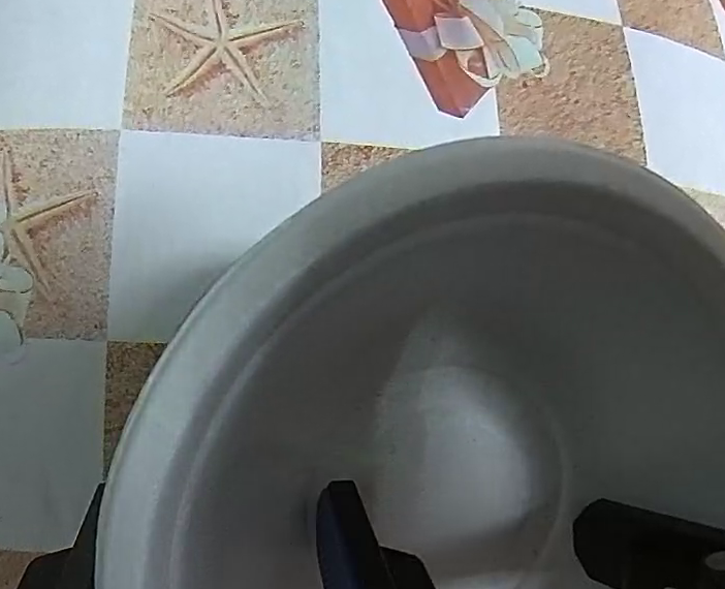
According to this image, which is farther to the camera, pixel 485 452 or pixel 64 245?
pixel 64 245

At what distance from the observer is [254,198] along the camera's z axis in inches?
7.70

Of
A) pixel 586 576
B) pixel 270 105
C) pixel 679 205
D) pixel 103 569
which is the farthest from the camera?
pixel 270 105

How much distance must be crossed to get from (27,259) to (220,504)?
4.44 inches

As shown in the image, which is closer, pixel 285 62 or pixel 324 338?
pixel 324 338

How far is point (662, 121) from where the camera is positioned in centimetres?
23.3

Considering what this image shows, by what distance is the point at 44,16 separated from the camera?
184 millimetres

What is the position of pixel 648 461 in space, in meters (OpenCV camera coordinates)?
(0.066, 0.035, 0.129)

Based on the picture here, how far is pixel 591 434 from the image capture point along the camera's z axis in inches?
5.41

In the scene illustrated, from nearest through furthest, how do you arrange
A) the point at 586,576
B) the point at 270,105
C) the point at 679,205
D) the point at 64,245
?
the point at 679,205 < the point at 586,576 < the point at 64,245 < the point at 270,105

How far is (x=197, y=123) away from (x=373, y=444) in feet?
0.392

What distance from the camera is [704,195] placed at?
233 mm

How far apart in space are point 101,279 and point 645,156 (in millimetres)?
203

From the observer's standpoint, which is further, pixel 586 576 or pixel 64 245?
pixel 64 245

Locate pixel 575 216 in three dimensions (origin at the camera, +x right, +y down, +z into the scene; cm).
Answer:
(3.7, -1.4, 10.5)

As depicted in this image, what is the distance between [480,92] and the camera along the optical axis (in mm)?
218

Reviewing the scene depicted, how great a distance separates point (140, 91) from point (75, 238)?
53 millimetres

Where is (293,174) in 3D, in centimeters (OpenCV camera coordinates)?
(-2.1, -3.8, 20.0)

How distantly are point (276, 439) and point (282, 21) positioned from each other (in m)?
0.151

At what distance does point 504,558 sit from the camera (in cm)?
13.9

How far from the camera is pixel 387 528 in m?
0.132

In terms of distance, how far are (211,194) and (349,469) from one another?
102mm

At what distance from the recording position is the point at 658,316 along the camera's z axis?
0.380 feet
